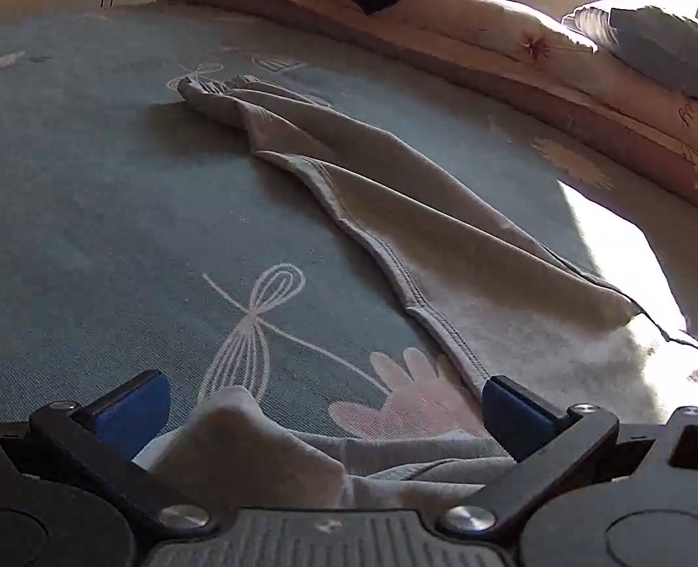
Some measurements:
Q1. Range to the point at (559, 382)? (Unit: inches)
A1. 12.6 in

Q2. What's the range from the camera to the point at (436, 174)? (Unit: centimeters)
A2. 44.7 cm

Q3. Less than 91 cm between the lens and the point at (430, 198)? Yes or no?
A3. Yes

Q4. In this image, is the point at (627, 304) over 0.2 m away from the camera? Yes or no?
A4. Yes

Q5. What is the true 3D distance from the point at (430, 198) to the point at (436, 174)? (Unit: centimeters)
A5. 2.6 cm

